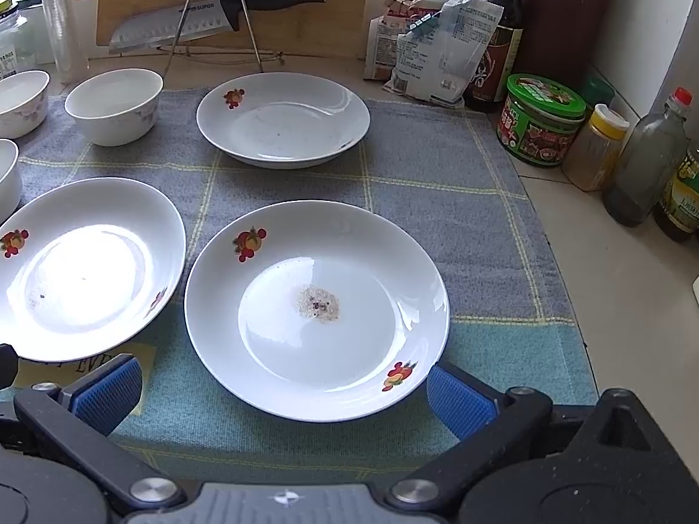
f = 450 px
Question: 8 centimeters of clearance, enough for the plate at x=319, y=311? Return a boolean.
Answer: false

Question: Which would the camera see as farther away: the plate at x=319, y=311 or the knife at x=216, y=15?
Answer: The knife is more distant.

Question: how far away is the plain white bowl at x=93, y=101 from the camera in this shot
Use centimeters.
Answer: Roughly 45.7 centimeters from the viewpoint.

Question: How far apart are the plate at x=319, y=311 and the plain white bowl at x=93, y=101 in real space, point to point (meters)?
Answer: About 0.357 meters.

